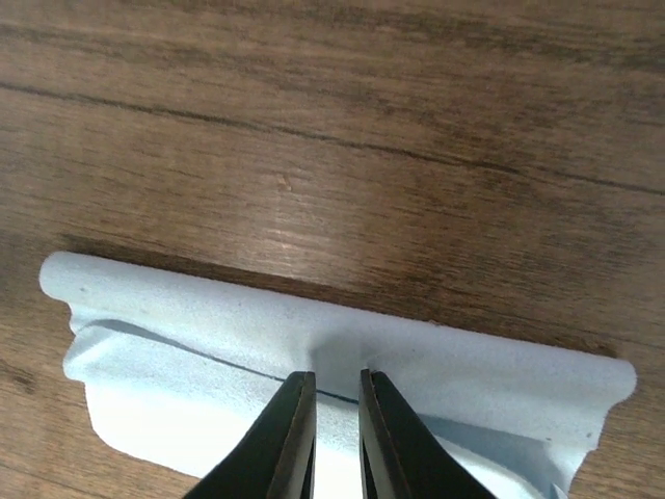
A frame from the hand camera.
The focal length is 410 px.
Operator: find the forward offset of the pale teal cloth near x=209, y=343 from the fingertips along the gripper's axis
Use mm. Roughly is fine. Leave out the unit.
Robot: 10
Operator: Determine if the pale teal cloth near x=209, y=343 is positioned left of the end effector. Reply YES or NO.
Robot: YES.
